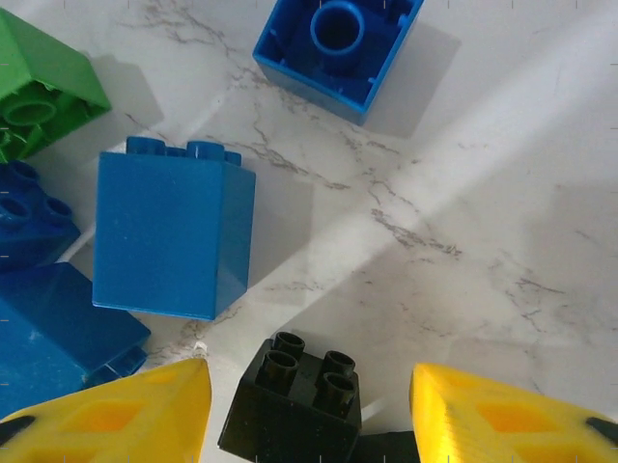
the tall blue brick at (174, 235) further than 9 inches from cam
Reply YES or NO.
NO
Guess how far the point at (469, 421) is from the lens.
The depth is 2.5 inches.
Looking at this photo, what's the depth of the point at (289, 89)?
Depth: 4.3 inches.
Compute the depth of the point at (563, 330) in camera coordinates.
The depth is 4.5 inches.
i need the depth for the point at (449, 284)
About 4.6 inches from the camera.
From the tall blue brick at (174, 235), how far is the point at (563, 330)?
Just about 4.5 inches.
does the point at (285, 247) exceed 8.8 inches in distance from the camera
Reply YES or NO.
NO
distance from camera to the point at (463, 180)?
About 4.5 inches from the camera.
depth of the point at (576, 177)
4.3 inches, roughly.
